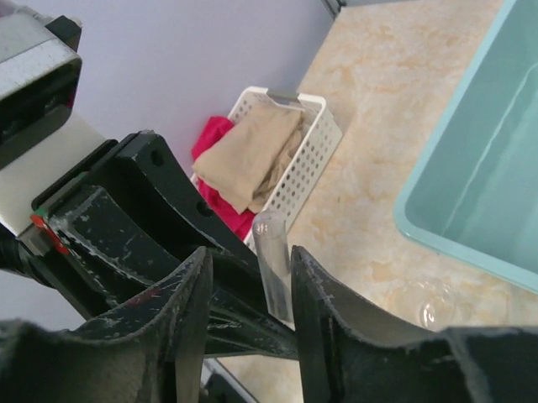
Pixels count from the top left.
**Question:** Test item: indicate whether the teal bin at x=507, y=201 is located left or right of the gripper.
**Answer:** right

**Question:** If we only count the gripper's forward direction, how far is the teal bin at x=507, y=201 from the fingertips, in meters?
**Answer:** 0.191

